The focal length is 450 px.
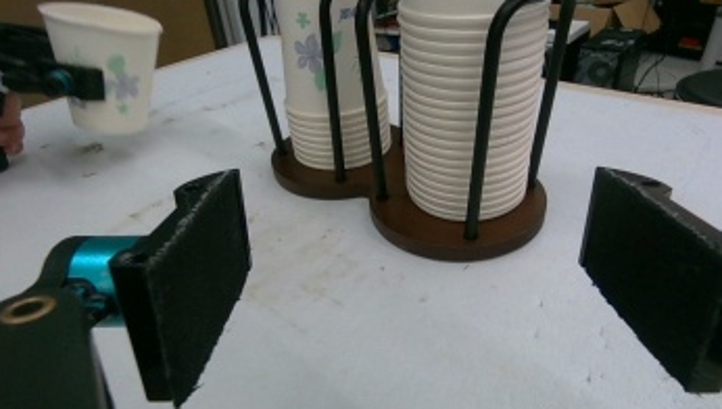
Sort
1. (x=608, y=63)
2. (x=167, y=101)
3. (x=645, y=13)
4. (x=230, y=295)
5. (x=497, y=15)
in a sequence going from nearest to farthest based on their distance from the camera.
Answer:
(x=230, y=295) → (x=497, y=15) → (x=167, y=101) → (x=608, y=63) → (x=645, y=13)

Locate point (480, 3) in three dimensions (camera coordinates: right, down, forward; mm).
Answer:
(50, -83, 188)

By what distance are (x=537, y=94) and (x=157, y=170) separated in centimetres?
28.5

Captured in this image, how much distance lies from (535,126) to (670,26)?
94.16 inches

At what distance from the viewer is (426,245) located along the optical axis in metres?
0.239

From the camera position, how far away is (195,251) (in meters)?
0.085

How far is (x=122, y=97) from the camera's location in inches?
13.61

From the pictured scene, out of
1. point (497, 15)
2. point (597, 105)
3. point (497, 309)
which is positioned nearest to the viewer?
point (497, 15)

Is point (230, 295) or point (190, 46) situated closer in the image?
point (230, 295)

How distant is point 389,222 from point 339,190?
0.176 feet

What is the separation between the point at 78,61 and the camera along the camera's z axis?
0.327 meters

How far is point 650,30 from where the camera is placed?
2.083m

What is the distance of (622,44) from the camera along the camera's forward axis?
5.405 ft

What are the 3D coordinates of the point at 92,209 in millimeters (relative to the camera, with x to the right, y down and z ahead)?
(-186, 4, 321)

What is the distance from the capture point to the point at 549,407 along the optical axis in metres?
0.164

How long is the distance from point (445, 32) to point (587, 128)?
219 mm

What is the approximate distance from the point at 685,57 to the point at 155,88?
2287mm

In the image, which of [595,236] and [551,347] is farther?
[551,347]

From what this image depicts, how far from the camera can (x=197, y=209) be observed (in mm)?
89

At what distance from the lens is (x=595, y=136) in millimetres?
345

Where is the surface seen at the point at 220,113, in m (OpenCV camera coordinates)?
(-0.139, -0.089, 0.457)

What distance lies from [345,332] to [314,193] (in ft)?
0.393

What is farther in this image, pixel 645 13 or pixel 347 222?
pixel 645 13
